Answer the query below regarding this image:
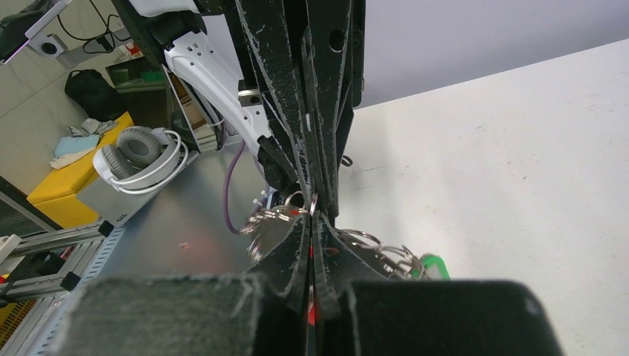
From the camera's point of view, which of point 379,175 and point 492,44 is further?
point 492,44

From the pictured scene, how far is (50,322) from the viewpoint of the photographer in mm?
547

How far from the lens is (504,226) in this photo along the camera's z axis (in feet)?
1.299

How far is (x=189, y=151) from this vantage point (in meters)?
0.780

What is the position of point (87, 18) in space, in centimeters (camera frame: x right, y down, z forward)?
(-44.1, -31.6, 61.5)

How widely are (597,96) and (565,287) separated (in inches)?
14.11

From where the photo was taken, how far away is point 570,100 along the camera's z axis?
0.517m

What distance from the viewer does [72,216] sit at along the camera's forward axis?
7.189 ft

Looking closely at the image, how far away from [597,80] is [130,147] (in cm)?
96.0

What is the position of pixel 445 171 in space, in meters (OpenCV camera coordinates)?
(0.201, -0.014, 0.494)

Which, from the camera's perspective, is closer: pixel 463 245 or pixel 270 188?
pixel 463 245

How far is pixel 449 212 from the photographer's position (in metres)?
0.437

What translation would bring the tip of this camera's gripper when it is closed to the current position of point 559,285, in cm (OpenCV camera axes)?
(25.3, 9.0, 17.8)

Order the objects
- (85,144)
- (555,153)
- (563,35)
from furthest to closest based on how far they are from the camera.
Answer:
(85,144) → (563,35) → (555,153)

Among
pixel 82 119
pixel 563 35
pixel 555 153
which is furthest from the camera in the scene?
pixel 82 119

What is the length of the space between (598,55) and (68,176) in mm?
2729

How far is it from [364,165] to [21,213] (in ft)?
8.901

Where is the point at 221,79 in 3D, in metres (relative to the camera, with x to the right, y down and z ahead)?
(-0.131, -0.141, 0.447)

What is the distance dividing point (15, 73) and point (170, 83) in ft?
7.886

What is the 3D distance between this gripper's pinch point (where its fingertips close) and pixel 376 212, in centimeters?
34.6

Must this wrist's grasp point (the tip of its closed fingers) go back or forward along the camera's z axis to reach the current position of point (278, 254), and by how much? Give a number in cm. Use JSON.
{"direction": "back", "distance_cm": 5.5}

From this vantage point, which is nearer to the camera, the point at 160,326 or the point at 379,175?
the point at 160,326

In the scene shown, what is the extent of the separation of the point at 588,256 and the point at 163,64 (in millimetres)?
584

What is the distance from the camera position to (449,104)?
615 millimetres

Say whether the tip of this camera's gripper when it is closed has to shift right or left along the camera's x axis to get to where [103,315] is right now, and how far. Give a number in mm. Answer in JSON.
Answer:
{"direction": "left", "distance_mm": 19}

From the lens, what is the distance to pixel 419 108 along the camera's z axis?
0.635 metres

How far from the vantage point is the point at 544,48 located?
67.3 cm
